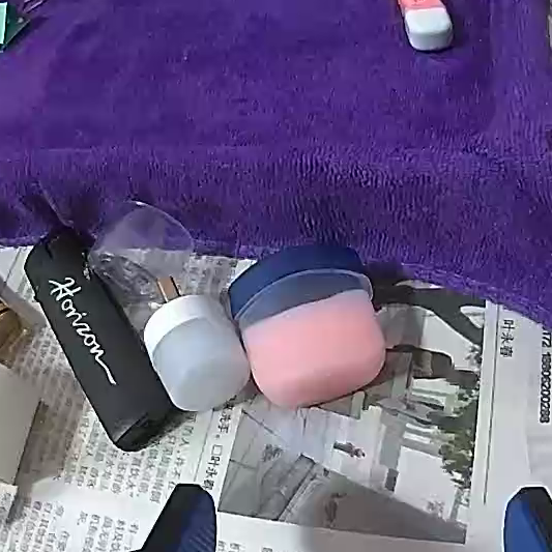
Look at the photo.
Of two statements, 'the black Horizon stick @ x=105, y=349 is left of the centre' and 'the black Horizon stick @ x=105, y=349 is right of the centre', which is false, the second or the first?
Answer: the second
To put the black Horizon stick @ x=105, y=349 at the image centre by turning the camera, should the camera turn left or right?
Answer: left
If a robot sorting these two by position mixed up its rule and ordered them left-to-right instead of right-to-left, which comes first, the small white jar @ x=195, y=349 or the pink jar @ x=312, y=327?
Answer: the small white jar
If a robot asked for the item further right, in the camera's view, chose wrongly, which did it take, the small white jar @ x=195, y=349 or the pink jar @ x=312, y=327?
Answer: the small white jar
